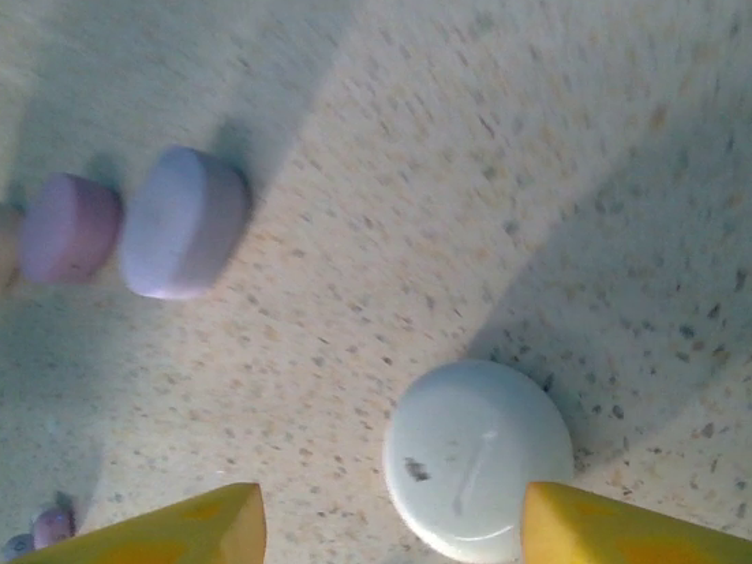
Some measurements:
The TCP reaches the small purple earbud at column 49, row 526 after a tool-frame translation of 16.6 cm left, 13.5 cm down and 11.6 cm forward.
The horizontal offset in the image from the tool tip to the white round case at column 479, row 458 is 2.1 cm right.
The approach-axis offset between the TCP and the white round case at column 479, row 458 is 2.9 cm.
